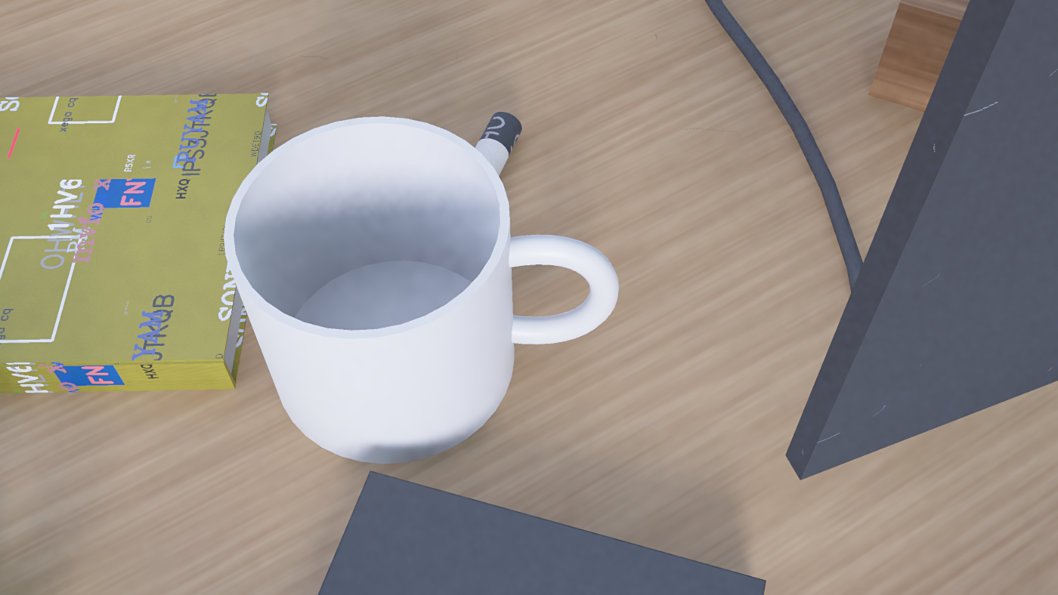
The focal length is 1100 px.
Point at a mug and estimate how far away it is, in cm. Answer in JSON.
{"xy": [388, 262], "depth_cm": 43.6}
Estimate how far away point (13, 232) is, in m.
0.426
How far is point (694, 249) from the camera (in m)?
0.443
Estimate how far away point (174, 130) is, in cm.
45.7
